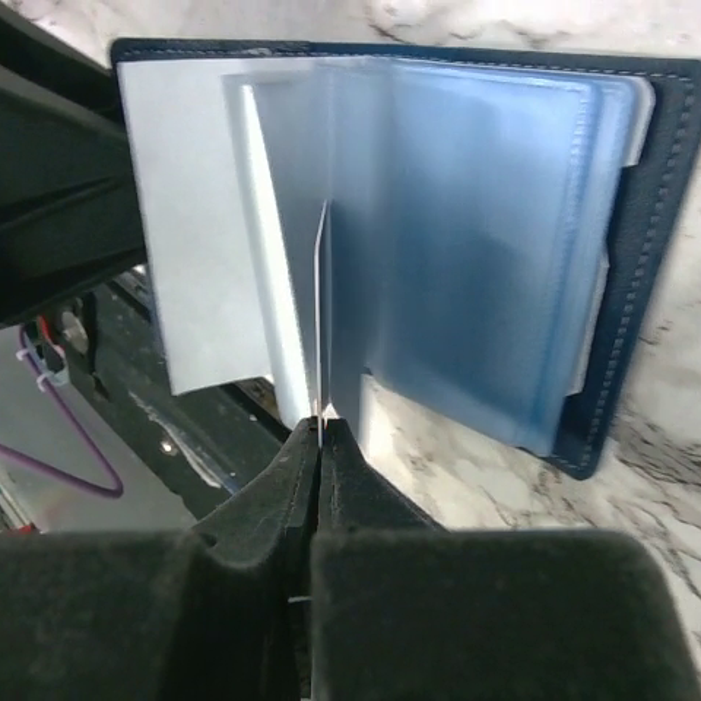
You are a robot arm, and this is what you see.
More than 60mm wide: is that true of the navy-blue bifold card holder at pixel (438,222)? Yes.
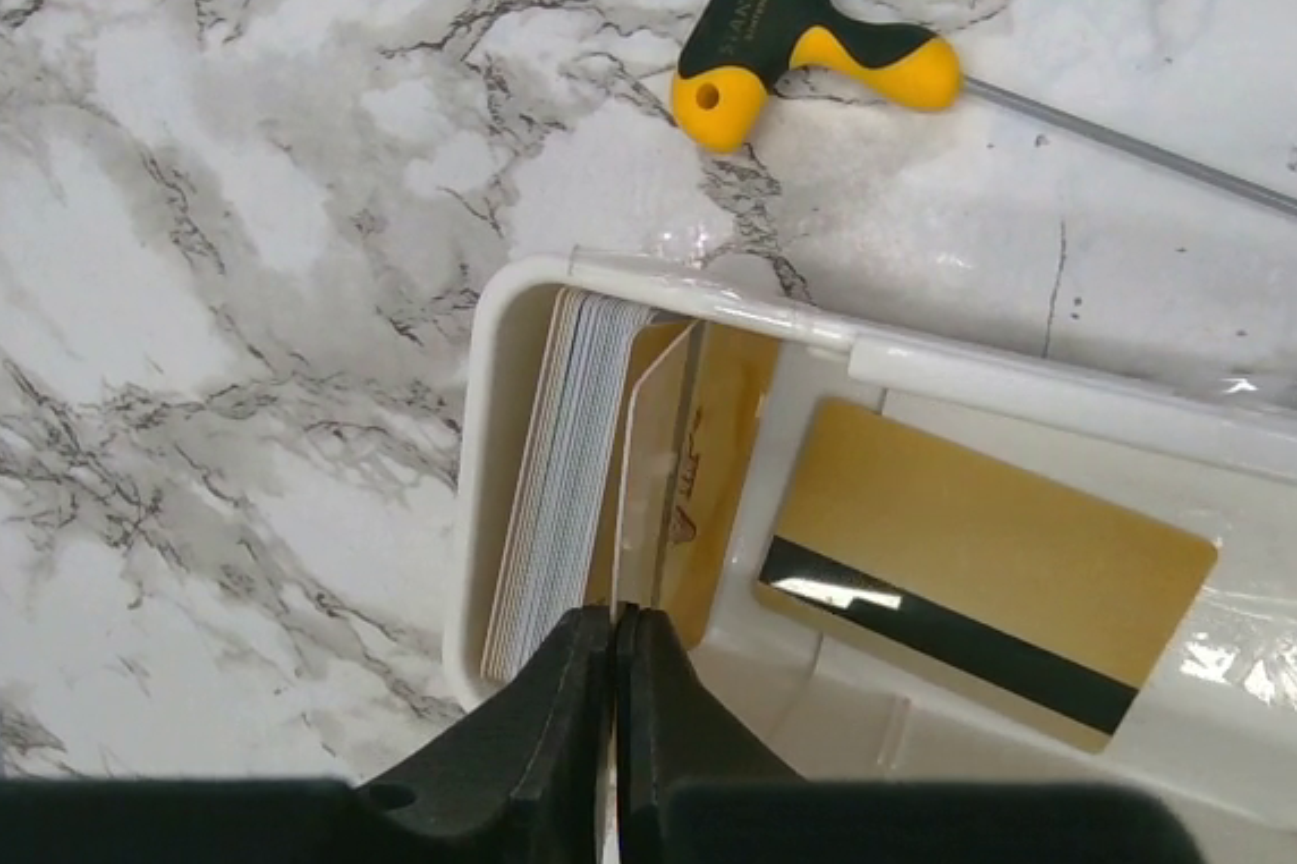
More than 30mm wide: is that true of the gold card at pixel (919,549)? Yes.
